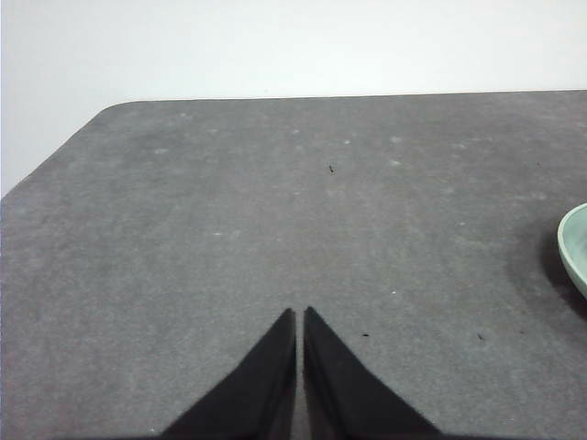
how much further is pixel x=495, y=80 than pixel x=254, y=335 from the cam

42.5 cm

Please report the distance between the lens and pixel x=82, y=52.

65.1 cm

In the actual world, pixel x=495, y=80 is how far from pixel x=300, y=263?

55.4 cm

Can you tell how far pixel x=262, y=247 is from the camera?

34.8 cm

